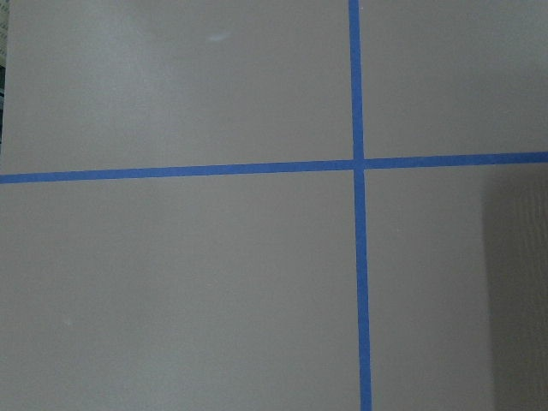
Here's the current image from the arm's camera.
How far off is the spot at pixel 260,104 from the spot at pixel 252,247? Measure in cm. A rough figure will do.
15 cm
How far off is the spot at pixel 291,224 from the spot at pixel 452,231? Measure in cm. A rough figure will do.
15 cm
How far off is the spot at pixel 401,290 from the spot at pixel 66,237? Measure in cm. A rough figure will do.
35 cm
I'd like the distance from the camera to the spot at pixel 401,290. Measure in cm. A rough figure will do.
37 cm
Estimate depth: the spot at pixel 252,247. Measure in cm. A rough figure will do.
40 cm
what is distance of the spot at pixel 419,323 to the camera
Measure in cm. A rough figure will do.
37 cm
